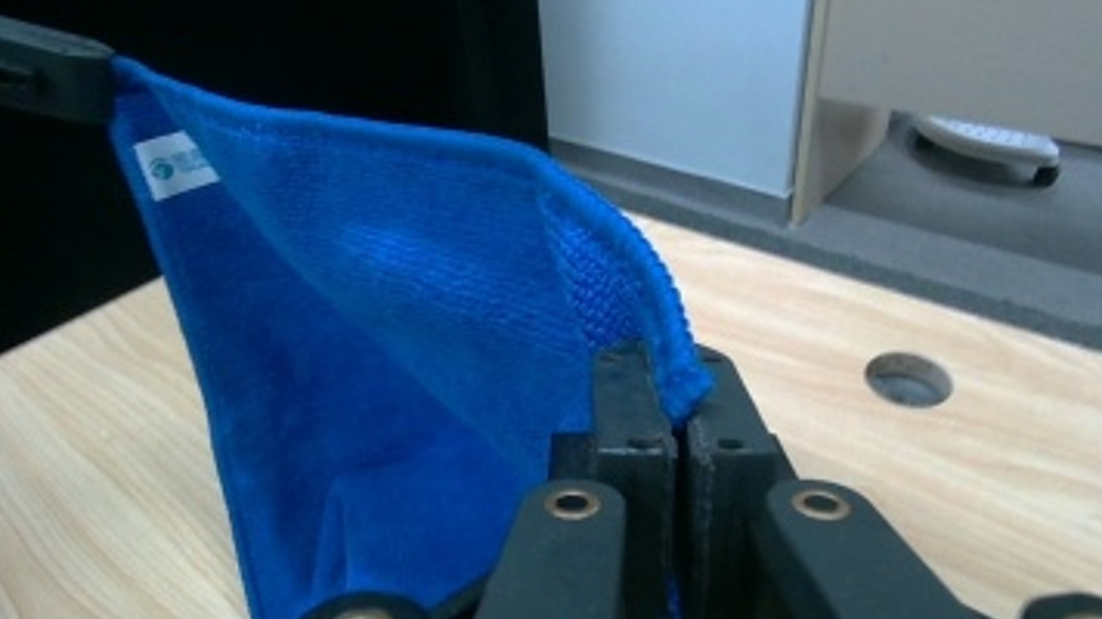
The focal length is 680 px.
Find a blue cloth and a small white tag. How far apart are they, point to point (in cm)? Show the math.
Blue cloth: at (407, 277), depth ≈ 16.7 cm
Small white tag: at (174, 168), depth ≈ 23.5 cm
Gap across the image ≈ 11.1 cm
Depth gap = 23.5 - 16.7 = 6.8 cm
Total distance = √(gap across the image² + depth gap²) = √(11.1² + 6.8²) = 13.0 cm
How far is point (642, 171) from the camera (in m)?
1.866
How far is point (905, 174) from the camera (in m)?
1.799
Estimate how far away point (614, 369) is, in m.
0.098
